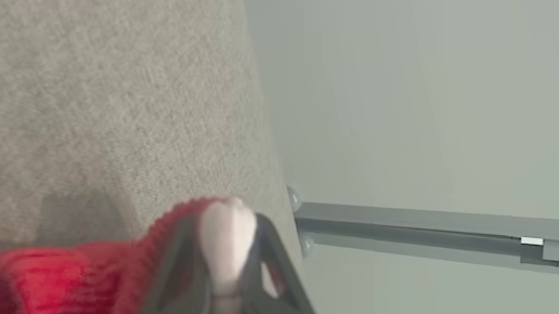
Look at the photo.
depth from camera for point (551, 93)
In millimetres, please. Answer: 460 millimetres, roughly.
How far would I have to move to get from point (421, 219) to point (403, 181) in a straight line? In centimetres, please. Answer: They're about 6 centimetres apart.
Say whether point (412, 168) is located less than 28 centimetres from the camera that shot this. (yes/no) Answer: no
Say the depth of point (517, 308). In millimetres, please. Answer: It's roughly 608 millimetres from the lens.
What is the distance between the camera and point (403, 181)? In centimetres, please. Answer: About 55 centimetres.
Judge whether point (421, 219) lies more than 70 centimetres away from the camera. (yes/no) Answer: no
